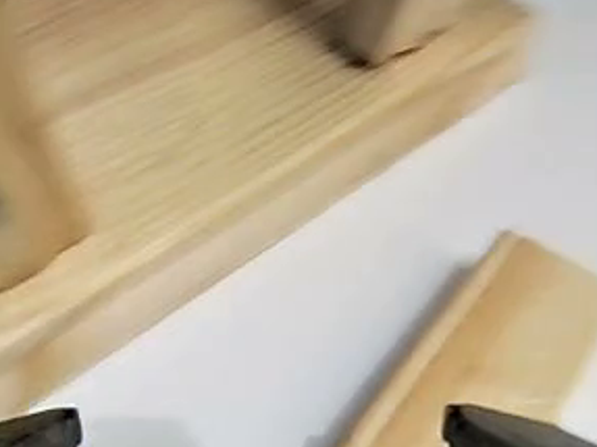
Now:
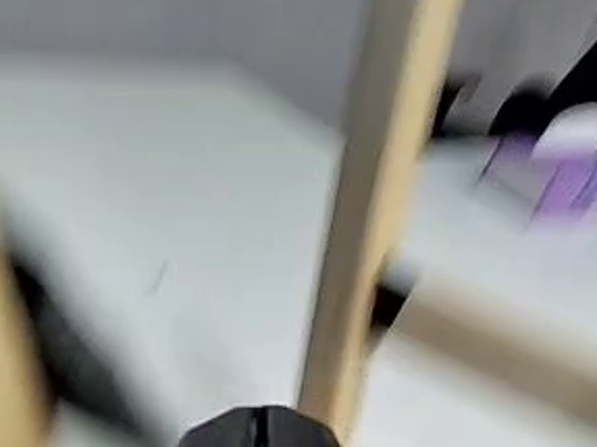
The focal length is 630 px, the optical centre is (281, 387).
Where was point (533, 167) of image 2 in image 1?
out of view
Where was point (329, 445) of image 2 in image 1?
on the gripper
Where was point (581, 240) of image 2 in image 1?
out of view
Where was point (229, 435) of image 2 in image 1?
on the gripper
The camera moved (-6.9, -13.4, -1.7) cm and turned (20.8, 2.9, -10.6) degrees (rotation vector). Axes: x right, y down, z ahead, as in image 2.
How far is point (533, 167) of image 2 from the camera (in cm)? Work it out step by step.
Same point in image 1: out of view, so can't triangulate
Depth by eye ≈ 68.5 cm
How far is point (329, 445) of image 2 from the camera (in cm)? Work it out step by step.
Same point in image 1: it moves with the camera, so can't triangulate
Depth by eye ≈ 8.2 cm
